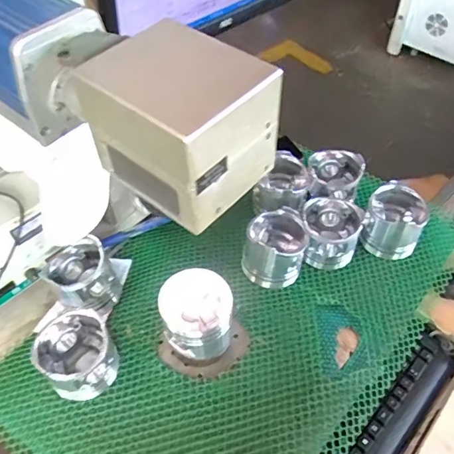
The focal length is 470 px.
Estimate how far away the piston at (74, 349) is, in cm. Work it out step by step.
Endpoints: (50, 321), (107, 389)
Actual span ≈ 11.4 cm
Apparent span = √((107 - 50)² + (389 - 321)²) = 89 px
Depth = focal length · actual span / apparent span = 470 · 11.4 / 89 = 60.2 cm
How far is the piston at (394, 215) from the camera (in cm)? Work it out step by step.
Endpoints: (409, 187), (376, 256)
Actual span ≈ 12.4 cm
Apparent span = √((409 - 376)² + (256 - 187)²) = 76 px
Depth = focal length · actual span / apparent span = 470 · 12.4 / 76 = 76.7 cm
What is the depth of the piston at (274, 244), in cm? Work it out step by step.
Endpoints: (276, 209), (276, 289)
Actual span ≈ 12.1 cm
Apparent span = 289 - 209 = 80 px
Depth = focal length · actual span / apparent span = 470 · 12.1 / 80 = 71.1 cm
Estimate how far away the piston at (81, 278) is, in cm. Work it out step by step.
Endpoints: (66, 247), (103, 314)
Actual span ≈ 11.3 cm
Apparent span = √((103 - 66)² + (314 - 247)²) = 77 px
Depth = focal length · actual span / apparent span = 470 · 11.3 / 77 = 69.0 cm
